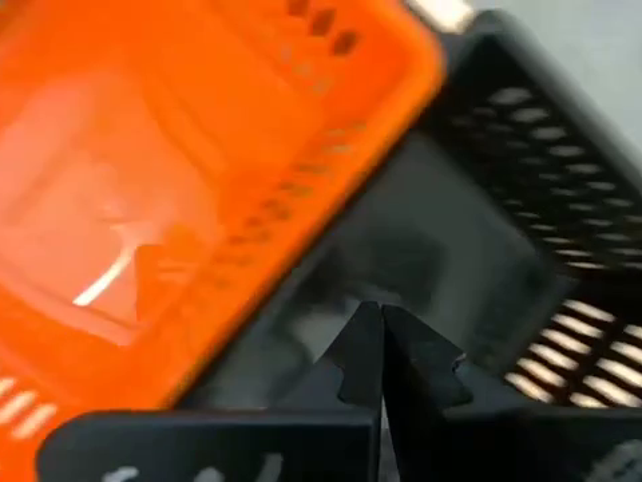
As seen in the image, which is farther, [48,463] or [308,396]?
[308,396]

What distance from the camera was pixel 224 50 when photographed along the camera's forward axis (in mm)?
153

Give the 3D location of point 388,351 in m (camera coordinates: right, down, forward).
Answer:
(0.014, 0.022, 0.086)

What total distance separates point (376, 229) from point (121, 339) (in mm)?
100

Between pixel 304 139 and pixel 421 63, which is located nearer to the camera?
pixel 421 63

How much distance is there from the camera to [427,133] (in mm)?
160

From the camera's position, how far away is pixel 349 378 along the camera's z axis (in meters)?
0.067

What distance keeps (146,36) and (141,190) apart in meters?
0.052

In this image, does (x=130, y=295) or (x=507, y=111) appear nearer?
(x=507, y=111)

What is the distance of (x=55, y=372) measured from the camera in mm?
153

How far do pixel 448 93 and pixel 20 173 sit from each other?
0.467 ft

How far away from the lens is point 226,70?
15.4 cm

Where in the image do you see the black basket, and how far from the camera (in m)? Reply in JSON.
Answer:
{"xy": [520, 229], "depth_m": 0.173}

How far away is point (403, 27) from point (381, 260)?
0.270ft

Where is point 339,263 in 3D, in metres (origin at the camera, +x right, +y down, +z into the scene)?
(0.007, 0.008, 0.163)

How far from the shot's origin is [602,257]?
154 millimetres

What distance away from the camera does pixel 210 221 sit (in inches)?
6.24

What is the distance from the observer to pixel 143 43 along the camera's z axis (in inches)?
5.90
